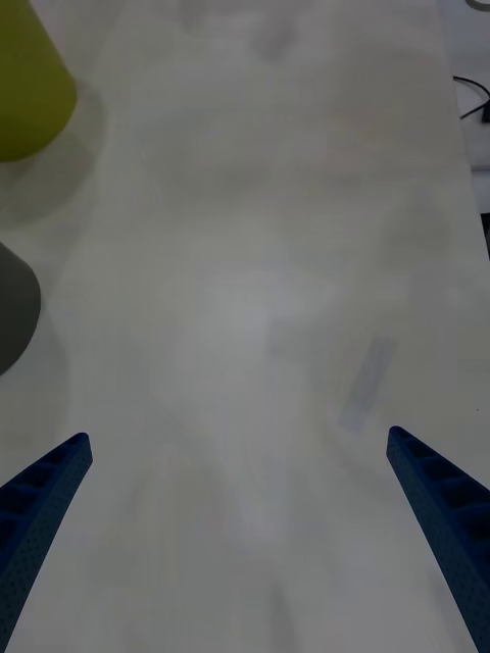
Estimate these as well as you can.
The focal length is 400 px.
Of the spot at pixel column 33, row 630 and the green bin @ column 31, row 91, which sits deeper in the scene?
green bin @ column 31, row 91
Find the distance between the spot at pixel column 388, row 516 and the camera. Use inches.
12
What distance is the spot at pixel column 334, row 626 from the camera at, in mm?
284
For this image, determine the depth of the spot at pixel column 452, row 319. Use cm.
34
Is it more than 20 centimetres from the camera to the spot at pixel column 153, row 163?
Yes.
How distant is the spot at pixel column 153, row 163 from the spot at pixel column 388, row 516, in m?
0.42
